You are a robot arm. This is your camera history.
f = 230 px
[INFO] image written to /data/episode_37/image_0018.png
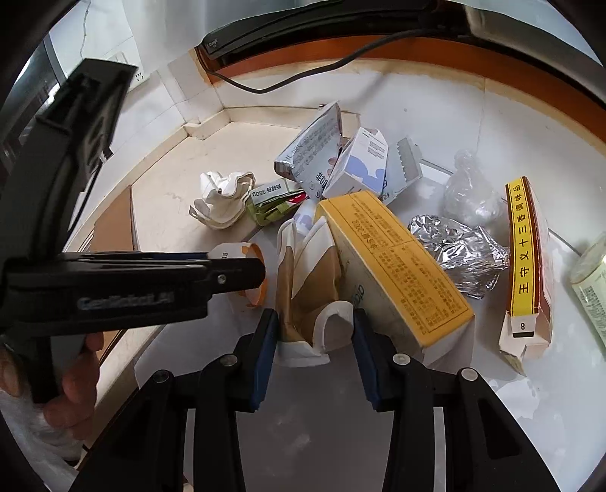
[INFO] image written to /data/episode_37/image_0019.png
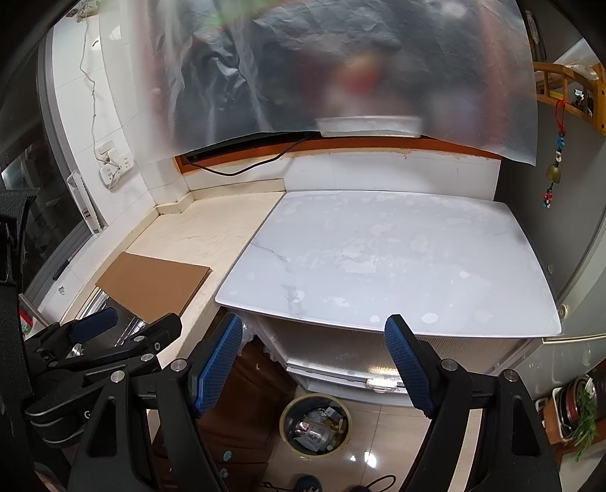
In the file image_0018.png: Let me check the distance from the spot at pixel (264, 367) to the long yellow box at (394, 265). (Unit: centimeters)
About 7.7 cm.
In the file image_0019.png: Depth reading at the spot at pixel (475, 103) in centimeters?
Its depth is about 30.2 cm.
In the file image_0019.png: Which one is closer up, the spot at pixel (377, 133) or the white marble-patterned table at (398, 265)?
The white marble-patterned table at (398, 265), I think.
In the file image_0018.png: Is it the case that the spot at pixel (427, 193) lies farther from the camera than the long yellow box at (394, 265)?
Yep
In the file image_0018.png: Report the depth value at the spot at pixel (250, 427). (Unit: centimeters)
Approximately 13.0 cm.
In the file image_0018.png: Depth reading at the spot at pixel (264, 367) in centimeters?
About 8.3 cm.
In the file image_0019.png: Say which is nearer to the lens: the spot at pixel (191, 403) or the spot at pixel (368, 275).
Looks like the spot at pixel (191, 403).
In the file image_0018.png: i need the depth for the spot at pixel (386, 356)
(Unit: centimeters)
8.2 cm from the camera.
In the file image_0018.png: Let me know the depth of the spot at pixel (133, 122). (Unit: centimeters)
It's 42.5 cm away.
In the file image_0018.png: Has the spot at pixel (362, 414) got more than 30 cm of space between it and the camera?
Nope
